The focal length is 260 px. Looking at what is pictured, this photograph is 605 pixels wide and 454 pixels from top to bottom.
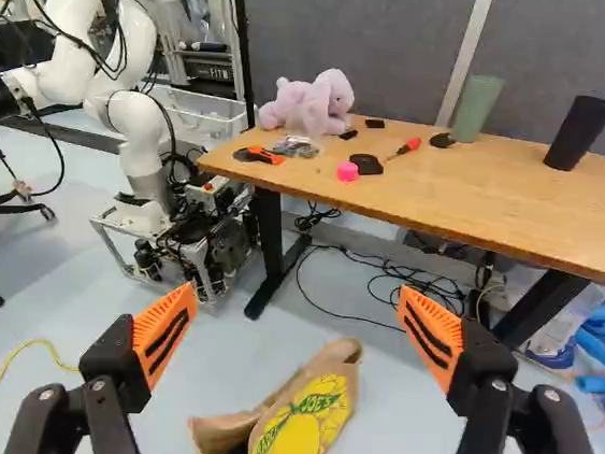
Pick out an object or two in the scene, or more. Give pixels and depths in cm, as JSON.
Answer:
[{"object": "pink plush toy", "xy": [310, 102], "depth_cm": 75.2}, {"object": "black cup", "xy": [578, 132], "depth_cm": 62.6}, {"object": "green cup", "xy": [476, 110], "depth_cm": 74.5}]

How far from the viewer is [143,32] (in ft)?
2.381

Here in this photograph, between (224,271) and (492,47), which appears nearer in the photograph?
(492,47)

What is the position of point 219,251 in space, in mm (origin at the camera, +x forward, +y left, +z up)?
(993, 325, -96)

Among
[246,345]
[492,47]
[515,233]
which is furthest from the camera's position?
[246,345]

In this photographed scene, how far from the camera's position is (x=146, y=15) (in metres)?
0.741

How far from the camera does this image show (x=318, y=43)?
96.5 centimetres

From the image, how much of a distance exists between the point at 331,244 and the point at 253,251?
45.8cm

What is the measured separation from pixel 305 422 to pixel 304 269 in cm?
72.1

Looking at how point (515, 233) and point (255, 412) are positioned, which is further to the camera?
point (255, 412)

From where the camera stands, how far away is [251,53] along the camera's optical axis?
3.581 ft

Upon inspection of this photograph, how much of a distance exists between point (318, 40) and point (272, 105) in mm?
375

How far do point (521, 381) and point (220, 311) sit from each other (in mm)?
1200

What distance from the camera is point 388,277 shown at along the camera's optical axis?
4.285 ft

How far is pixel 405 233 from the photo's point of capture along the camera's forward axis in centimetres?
131.6

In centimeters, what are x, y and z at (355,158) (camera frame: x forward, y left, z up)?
(67.2, -13.4, 17.4)

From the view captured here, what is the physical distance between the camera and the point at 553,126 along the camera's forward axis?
32.53 inches

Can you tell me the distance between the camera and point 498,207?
1.774 feet
